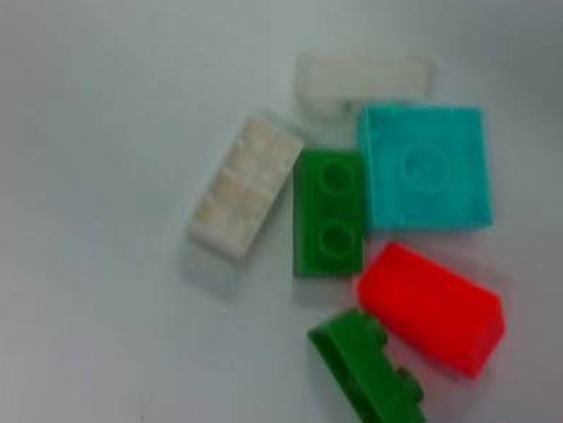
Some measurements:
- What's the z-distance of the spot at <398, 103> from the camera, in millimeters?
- Roughly 219 mm from the viewpoint.
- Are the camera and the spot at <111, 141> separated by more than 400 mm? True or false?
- false
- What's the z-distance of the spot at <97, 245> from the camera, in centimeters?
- That's 20.3 cm.
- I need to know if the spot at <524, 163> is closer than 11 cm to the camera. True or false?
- false
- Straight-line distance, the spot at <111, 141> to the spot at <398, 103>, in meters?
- approx 0.074 m
